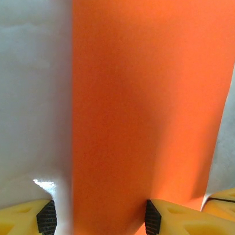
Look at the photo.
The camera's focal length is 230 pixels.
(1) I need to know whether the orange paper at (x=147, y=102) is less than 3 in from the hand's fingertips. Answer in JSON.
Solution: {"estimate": true}
